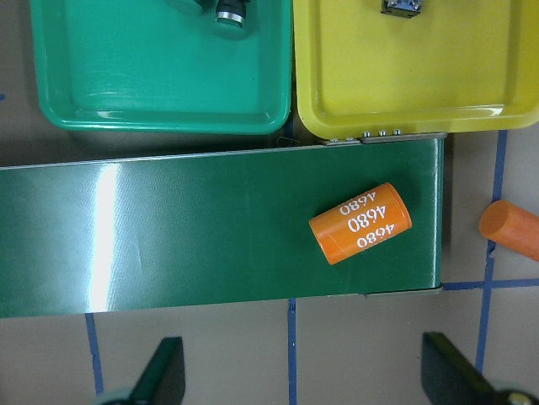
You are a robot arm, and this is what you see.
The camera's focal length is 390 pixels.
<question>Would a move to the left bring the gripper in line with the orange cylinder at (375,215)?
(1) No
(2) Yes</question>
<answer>1</answer>
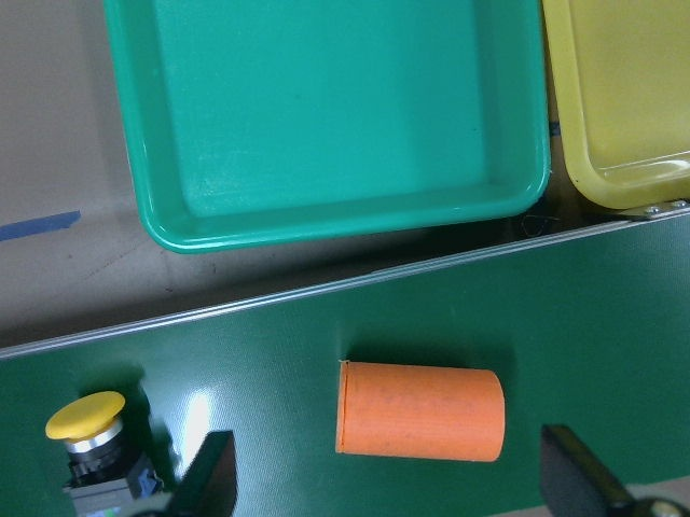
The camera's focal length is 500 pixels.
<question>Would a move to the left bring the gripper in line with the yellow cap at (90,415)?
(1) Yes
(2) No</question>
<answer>1</answer>
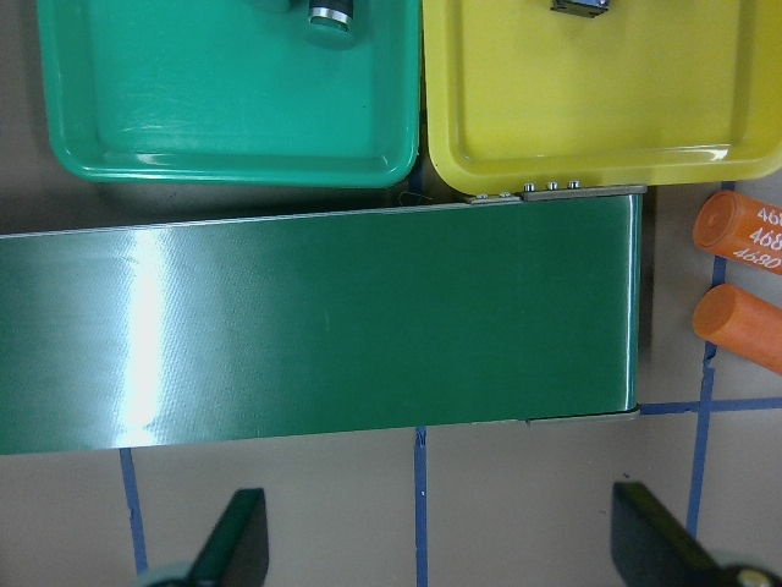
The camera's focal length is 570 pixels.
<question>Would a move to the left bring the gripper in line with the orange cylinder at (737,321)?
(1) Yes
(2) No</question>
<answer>2</answer>
